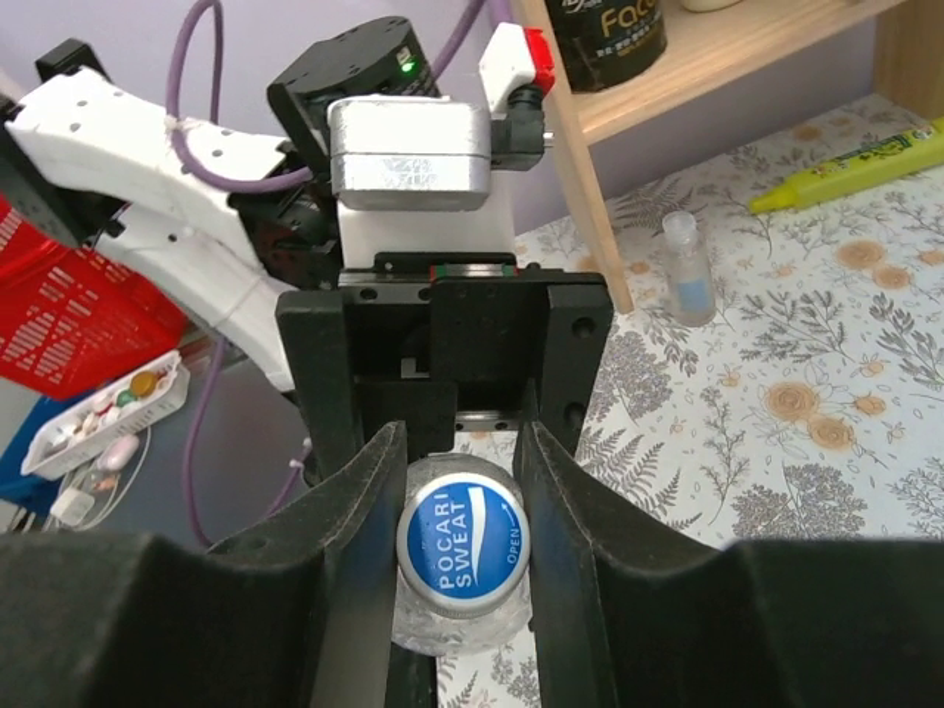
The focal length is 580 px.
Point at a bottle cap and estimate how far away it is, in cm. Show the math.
Location: (463, 534)
Opposite edges: (463, 472), (463, 617)
Apparent size = 617 - 472 = 145 px
Actual size: about 2.6 cm
Depth = focal length * actual size / apparent size = 580 * 2.6 / 145 = 10.4 cm
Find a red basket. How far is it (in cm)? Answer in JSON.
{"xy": [83, 320], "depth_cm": 87.0}
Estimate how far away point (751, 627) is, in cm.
3.2
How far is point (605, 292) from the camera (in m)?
0.192
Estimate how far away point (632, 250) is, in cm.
67.8
